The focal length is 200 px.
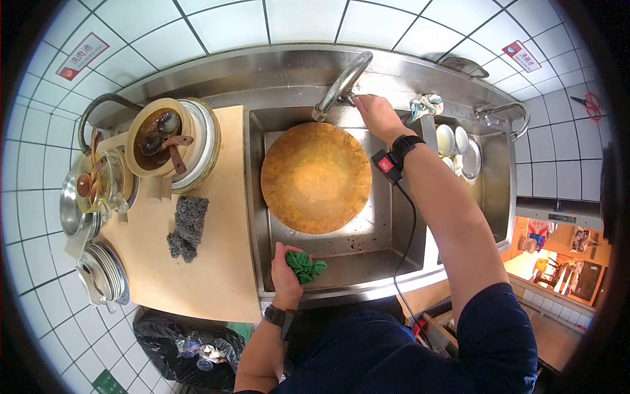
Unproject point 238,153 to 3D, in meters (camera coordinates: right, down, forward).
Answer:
(-0.170, -0.096, 0.459)

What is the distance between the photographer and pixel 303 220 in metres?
0.645

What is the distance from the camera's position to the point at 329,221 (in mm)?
652

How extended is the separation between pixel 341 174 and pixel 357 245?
0.293 m

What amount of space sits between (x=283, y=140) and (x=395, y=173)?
390mm

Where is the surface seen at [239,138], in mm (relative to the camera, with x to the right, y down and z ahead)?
(-171, -134, 459)

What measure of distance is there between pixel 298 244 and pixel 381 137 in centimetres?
51.6

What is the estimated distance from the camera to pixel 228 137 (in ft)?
1.488

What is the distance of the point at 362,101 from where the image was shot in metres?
0.397

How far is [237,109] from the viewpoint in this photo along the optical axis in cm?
45.4

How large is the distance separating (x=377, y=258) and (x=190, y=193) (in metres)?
0.700

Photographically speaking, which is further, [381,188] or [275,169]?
[381,188]

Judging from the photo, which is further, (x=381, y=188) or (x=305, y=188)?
(x=381, y=188)

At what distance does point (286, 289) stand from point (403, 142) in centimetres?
36.8

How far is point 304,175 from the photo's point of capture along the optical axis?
25.24 inches

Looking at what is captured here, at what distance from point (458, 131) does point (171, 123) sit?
96.1 cm

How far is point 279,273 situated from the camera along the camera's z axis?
0.392 m

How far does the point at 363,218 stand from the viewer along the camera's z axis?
77.1 centimetres

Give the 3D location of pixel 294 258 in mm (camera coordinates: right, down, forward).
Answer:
(-32, 137, 407)

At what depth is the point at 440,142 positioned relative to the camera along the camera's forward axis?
606 mm
